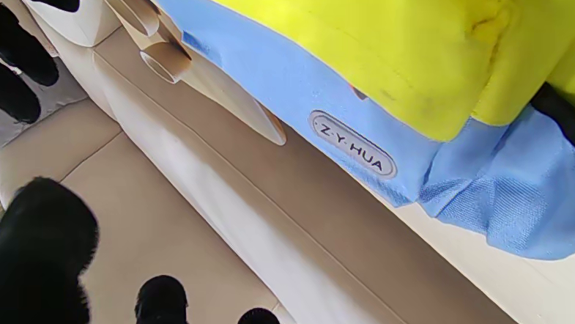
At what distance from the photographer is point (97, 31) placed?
2.578 ft

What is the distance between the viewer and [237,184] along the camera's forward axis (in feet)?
1.860

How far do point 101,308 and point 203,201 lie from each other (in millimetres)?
197

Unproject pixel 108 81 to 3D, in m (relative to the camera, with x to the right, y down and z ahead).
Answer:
(-0.321, -0.144, 0.720)

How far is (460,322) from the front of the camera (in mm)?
436

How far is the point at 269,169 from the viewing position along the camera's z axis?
576 mm

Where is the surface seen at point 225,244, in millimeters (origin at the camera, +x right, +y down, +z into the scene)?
(-87, 115, 552)

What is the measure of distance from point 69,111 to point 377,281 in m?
0.608

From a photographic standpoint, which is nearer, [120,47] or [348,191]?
[348,191]

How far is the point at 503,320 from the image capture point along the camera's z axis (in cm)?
43.5

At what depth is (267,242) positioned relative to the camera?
0.510 meters

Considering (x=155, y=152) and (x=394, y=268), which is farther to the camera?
(x=155, y=152)

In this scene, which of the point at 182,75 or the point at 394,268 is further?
the point at 182,75

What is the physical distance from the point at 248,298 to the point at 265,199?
5.23 inches

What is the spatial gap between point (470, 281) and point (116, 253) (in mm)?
468

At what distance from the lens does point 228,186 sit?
22.35 inches

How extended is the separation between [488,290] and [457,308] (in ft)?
0.167

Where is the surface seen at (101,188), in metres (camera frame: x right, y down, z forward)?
(-0.290, 0.041, 0.618)

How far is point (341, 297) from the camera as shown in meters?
0.460

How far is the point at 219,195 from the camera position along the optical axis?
0.572m

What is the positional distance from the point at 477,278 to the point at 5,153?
0.760 m
